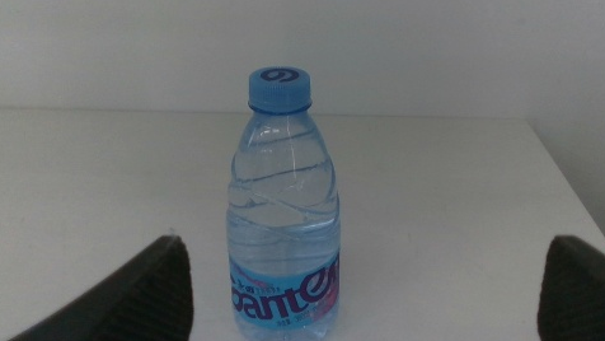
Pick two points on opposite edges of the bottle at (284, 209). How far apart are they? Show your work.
True size ≈ 6.3 cm
Opposite edges: (228, 209), (338, 209)
Size in pixels = 338 - 228 = 110 px
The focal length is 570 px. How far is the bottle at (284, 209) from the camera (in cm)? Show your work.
Distance = focal length * true size / size in pixels = 570 * 6.3 / 110 = 32.6 cm
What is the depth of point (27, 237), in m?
0.43
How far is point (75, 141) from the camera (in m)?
0.58
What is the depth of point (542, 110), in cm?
66.4
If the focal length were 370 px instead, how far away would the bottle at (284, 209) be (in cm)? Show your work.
Distance = focal length * true size / size in pixels = 370 * 6.3 / 110 = 21.2 cm
